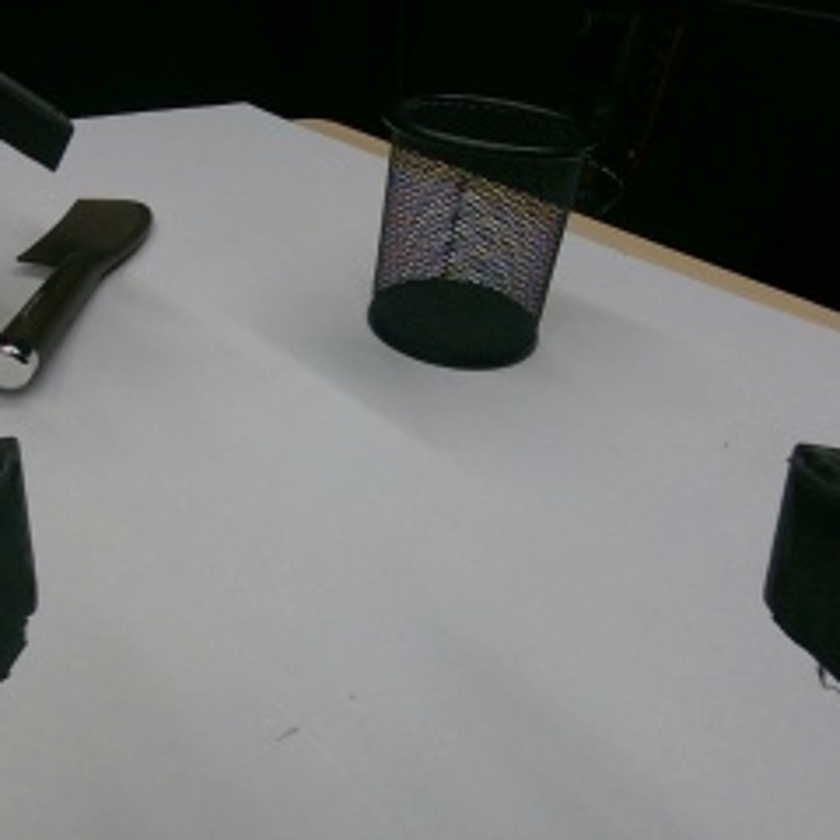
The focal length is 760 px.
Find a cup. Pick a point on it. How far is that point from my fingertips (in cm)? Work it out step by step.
Where the fingertips would meet: at (395, 463), depth ≈ 11.2 cm
Cup: at (488, 152), depth ≈ 29.2 cm
Forward = object depth - fingertip depth = 29.2 - 11.2 = 18.0 cm
Right of the fingertips ≈ 5.0 cm
Down from the fingertips ≈ -10.9 cm
Total distance = sqrt(forward^2 + right^2 + down^2) = sqrt(18.0^2 + 5.0^2 + (-10.9)^2) = 21.6 cm
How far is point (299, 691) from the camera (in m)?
0.197
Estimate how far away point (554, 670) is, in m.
0.209
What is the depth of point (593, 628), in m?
0.223
